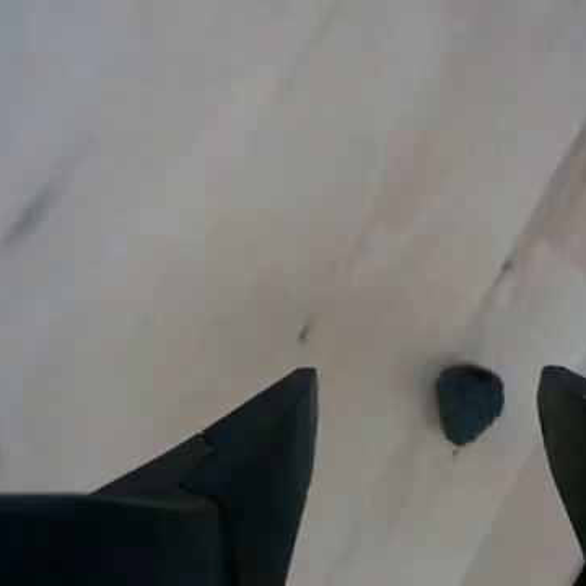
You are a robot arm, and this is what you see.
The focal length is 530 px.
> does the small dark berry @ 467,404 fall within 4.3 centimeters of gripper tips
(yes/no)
No.
